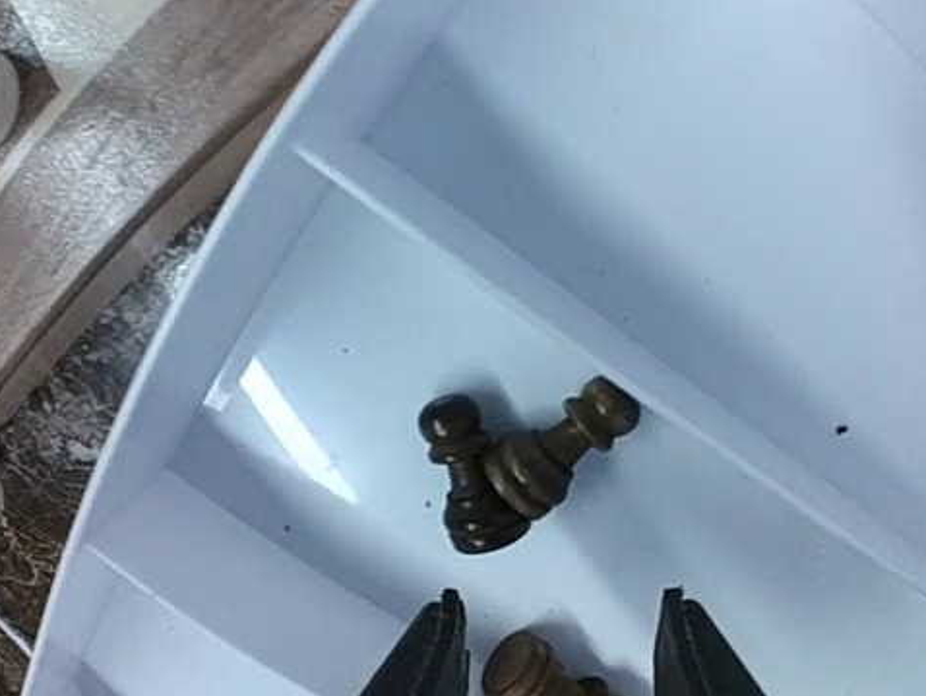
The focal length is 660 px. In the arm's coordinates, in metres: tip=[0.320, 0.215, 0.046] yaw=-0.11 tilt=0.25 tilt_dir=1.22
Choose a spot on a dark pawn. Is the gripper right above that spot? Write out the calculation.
Dark pawn: at (527, 466)
Spot straight below the gripper: (552, 523)
Offset right in the picture ~ -0.005 m
Offset up in the picture ~ 0.019 m
Picture right, in the arm's axes = (cos(yaw), sin(yaw)) = (cos(-0.11), sin(-0.11)) = (0.994, -0.110)
Picture up, in the arm's axes = (-sin(yaw), cos(yaw)) = (0.110, 0.994)
Move = offset right * picture right + offset up * picture up = -0.005 * (0.994, -0.110) + 0.019 * (0.110, 0.994) = (-0.003, 0.019) m
New position = tip + move = (0.320, 0.215) + (-0.003, 0.019) = (0.317, 0.234) m
Length of the move = sqrt((-0.003)**2 + 0.019**2) = 0.019 m
Lined up (within 0.02 m)? 0.019 < 0.02, so yes
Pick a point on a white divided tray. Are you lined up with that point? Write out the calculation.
White divided tray: at (686, 119)
Spot straight below the gripper: (552, 523)
Offset right in the picture ~ 0.024 m
Offset up in the picture ~ 0.076 m
Picture right, in the arm's axes = (cos(yaw), sin(yaw)) = (cos(-0.11), sin(-0.11)) = (0.994, -0.110)
Picture up, in the arm's axes = (-sin(yaw), cos(yaw)) = (0.110, 0.994)
Move = offset right * picture right + offset up * picture up = 0.024 * (0.994, -0.110) + 0.076 * (0.110, 0.994) = (0.032, 0.073) m
New position = tip + move = (0.320, 0.215) + (0.032, 0.073) = (0.352, 0.288) m
Length of the move = sqrt(0.032**2 + 0.073**2) = 0.080 m
Lined up (within 0.02 m)? 0.080 >= 0.02, so no
